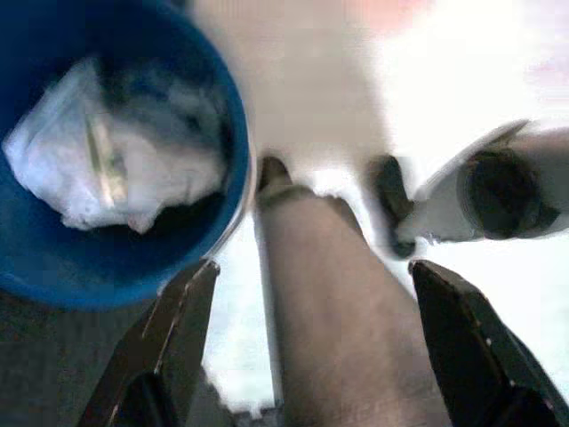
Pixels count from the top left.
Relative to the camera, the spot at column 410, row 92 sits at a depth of 0.63 meters.
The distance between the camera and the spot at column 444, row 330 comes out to 0.09 meters.
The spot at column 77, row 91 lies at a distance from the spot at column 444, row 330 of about 0.52 meters.
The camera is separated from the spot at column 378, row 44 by 0.62 meters.
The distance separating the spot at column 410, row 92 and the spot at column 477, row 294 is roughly 0.62 meters.
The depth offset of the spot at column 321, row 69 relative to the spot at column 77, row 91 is 0.15 meters.
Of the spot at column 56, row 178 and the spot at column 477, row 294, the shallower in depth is the spot at column 477, row 294.
